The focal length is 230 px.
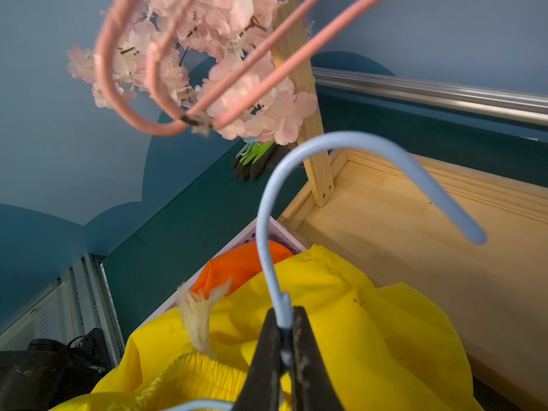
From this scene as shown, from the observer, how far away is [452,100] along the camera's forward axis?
0.416 metres

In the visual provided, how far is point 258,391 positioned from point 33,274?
0.746 m

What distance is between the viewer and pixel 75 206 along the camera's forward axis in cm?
55.0

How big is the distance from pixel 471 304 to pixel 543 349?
0.067 m

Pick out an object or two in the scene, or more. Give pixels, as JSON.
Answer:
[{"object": "light blue hanger", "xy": [266, 220]}]

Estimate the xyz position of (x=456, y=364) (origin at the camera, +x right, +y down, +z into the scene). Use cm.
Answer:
(13.6, 11.0, 17.2)

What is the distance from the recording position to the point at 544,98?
0.337 metres

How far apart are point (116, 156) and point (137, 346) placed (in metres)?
0.449

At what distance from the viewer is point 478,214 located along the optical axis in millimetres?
348

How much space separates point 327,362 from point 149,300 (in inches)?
16.97

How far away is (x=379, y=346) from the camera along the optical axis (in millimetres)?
154

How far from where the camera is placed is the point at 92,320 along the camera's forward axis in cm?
47.6

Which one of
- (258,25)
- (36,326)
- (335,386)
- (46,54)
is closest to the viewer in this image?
(335,386)

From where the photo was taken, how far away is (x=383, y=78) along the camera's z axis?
499 mm

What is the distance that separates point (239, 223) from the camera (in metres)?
0.511

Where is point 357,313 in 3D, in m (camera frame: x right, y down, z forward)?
(0.058, 0.069, 0.161)

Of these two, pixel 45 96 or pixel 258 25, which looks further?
pixel 45 96

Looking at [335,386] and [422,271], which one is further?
[422,271]
